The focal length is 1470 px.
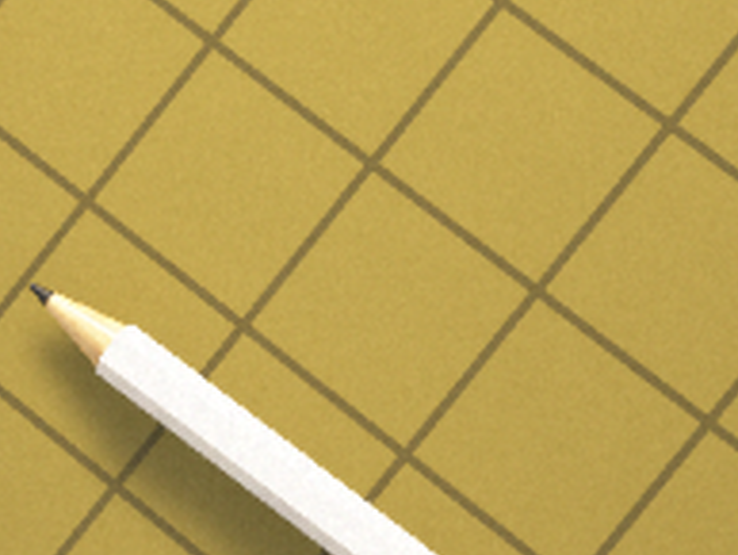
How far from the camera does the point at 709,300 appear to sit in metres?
0.226

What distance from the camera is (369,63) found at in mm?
232

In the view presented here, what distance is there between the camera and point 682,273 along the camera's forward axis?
227 mm

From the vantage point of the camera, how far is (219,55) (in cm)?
23.2

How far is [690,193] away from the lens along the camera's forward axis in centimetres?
22.8

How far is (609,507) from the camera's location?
0.223 meters

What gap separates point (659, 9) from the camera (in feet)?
0.760
